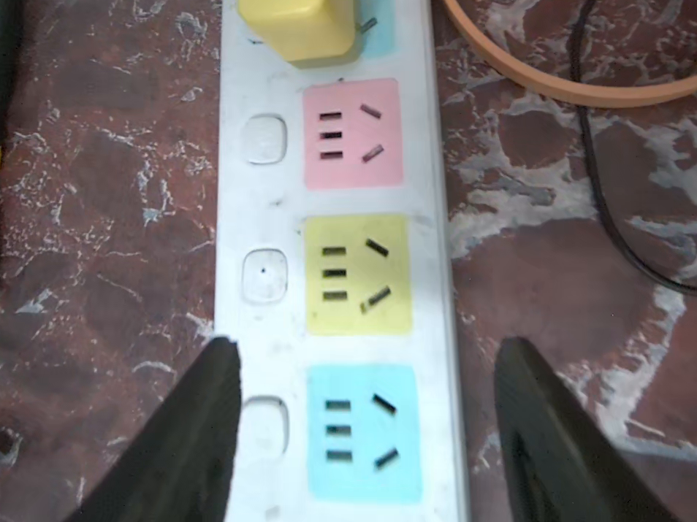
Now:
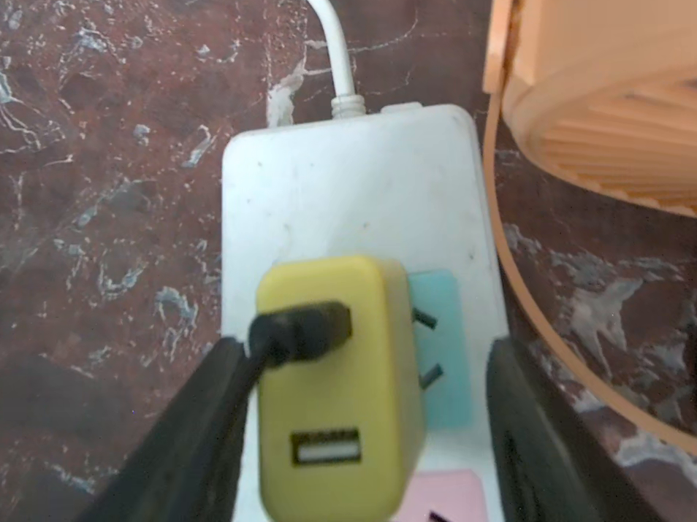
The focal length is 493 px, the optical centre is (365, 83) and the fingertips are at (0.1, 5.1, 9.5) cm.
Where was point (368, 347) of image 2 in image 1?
out of view
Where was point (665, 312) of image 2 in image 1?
[557, 16]
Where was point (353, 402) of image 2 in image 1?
out of view
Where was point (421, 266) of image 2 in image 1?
out of view
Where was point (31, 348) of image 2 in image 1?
[84, 56]
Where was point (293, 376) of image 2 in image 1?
out of view
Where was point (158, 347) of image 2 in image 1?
[178, 52]
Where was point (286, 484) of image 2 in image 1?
out of view
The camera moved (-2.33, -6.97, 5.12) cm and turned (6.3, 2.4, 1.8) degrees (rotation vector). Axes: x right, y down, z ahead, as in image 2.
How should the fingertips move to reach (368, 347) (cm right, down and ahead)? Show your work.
Match in image 1: out of view, so can't triangulate
Depth ≈ 8.8 cm
Right of the camera ≈ 0.1 cm
Down from the camera ≈ 4.4 cm
Offset = (right, down, depth) - fingertips = (0.1, 4.4, 8.8) - (0.1, 5.1, 9.5) = (0.0, -0.7, -0.7) cm
Would closing now pinch that exact spot? yes
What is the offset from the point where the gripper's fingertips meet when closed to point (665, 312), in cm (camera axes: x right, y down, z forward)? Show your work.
Match in image 1: (557, 16)
Lens distortion: small, but non-square pixels can throw off triangulation
Depth ≈ 14.8 cm
Right of the camera ≈ 9.1 cm
Down from the camera ≈ 6.4 cm
Offset = (right, down, depth) - fingertips = (9.1, 6.4, 14.8) - (0.1, 5.1, 9.5) = (9.0, 1.3, 5.3) cm
Would closing now pinch that exact spot? no
